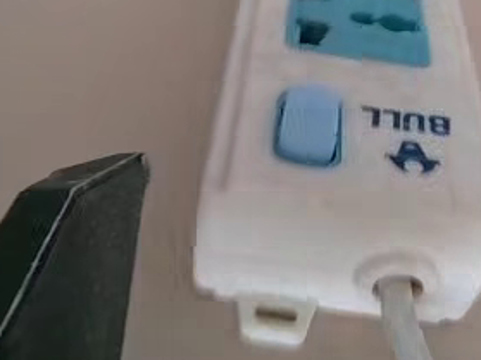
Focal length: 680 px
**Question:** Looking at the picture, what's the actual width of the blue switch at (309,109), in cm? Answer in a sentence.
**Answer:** A gripper closing on the blue switch at (309,109) needs an opening of about 1.3 cm.

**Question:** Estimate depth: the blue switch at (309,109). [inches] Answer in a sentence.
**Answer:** Measured from the camera, the blue switch at (309,109) is 5.3 in away.

